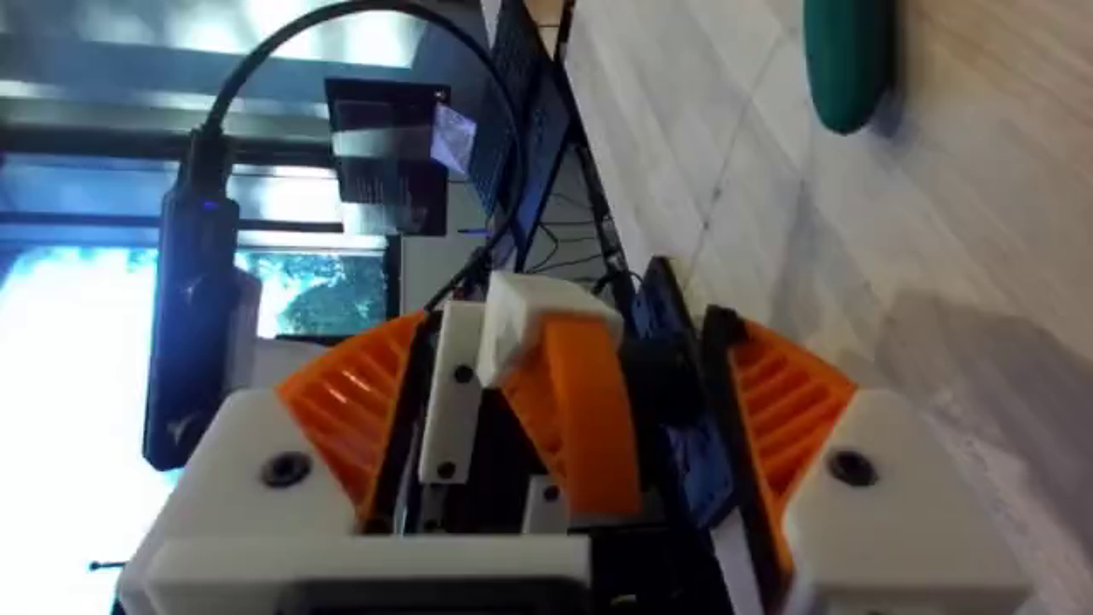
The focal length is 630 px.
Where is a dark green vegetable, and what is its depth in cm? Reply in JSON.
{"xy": [849, 62], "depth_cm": 25.5}
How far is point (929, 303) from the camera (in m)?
0.245
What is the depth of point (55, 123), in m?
2.736
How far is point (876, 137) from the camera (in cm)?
27.4
